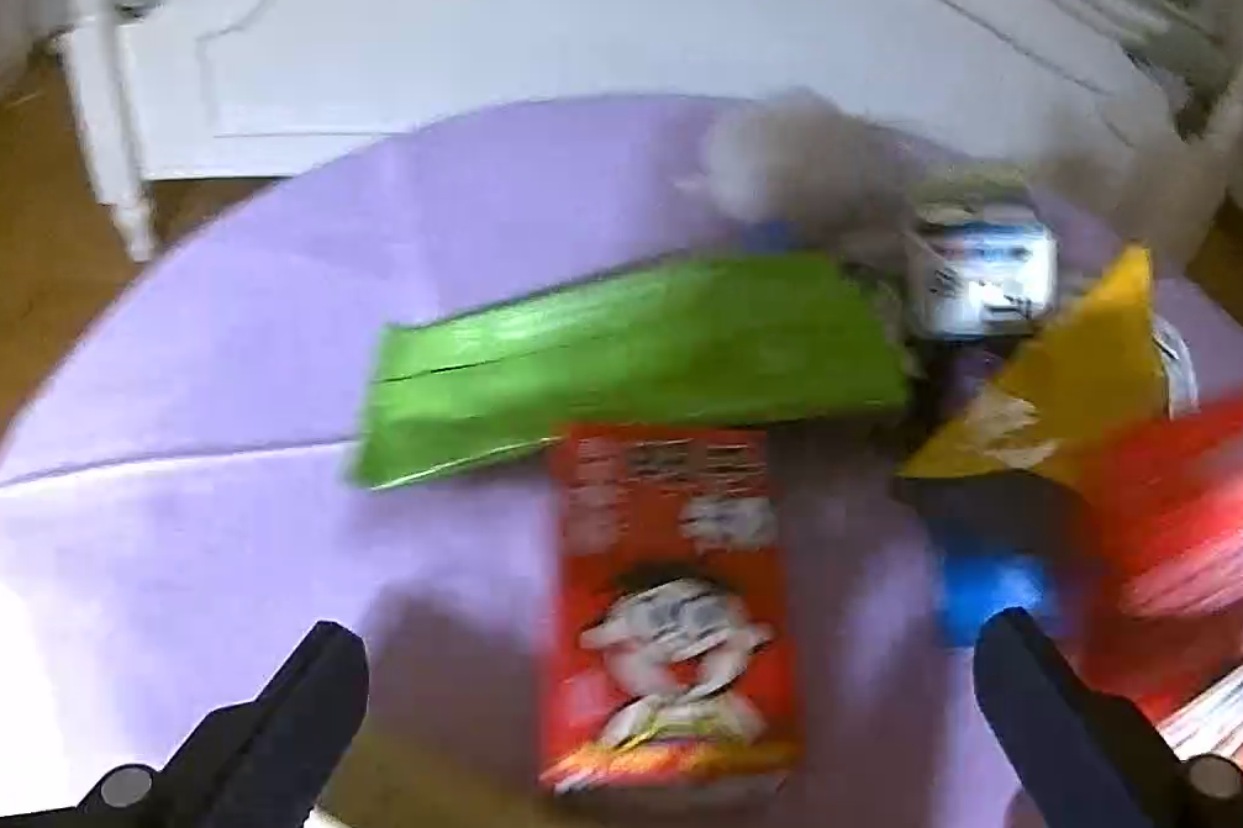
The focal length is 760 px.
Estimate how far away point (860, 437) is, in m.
0.193
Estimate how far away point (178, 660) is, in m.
0.117
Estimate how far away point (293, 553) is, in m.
0.140
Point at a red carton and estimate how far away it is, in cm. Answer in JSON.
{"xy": [670, 678], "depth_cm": 13.6}
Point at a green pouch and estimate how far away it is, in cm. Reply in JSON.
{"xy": [561, 338], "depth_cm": 19.4}
